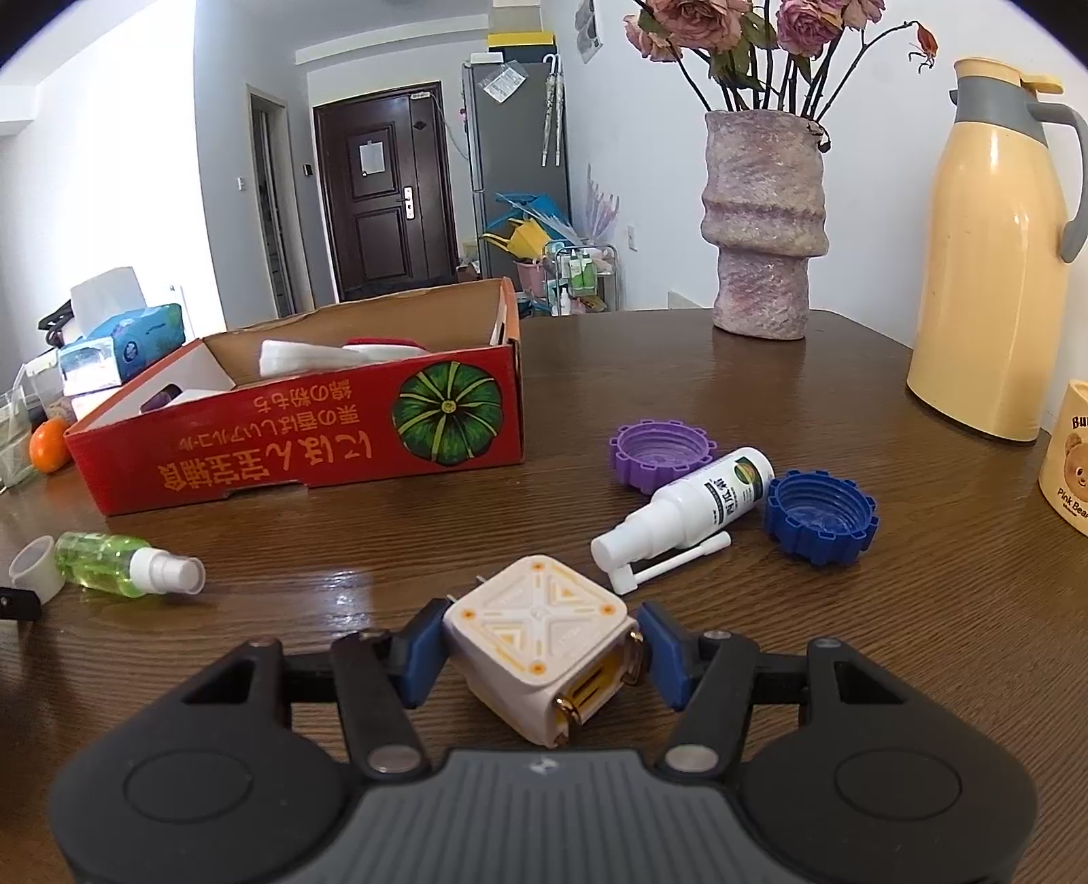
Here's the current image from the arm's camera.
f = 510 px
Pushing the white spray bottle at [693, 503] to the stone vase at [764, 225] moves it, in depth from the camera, farther
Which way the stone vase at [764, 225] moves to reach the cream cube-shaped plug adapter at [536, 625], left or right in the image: left.
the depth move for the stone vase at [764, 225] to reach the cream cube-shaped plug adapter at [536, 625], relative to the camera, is closer
